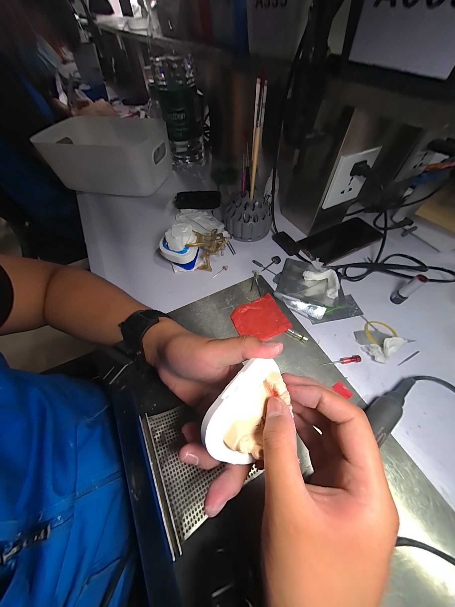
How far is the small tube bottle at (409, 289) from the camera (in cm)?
31.9
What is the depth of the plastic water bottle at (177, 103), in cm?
55.5
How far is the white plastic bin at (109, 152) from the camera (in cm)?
54.8
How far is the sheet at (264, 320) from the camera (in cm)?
32.1
